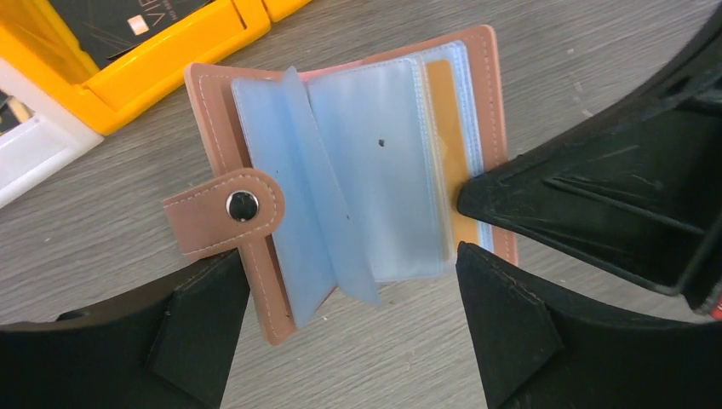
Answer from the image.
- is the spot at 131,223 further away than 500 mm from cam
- no
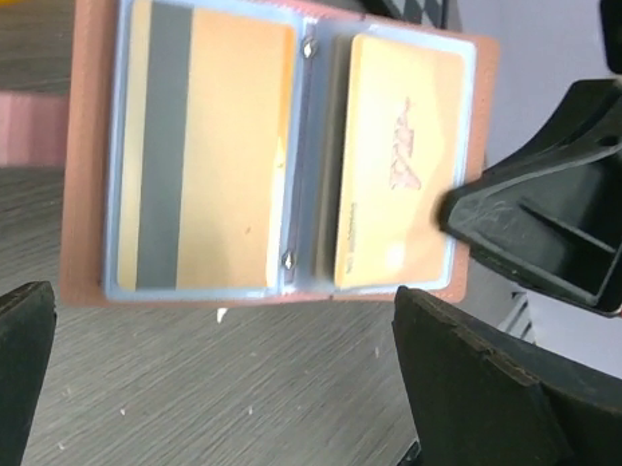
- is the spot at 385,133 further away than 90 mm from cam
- yes
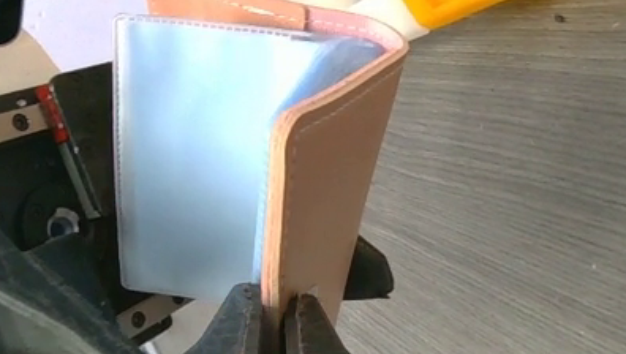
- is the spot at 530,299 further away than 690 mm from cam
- no
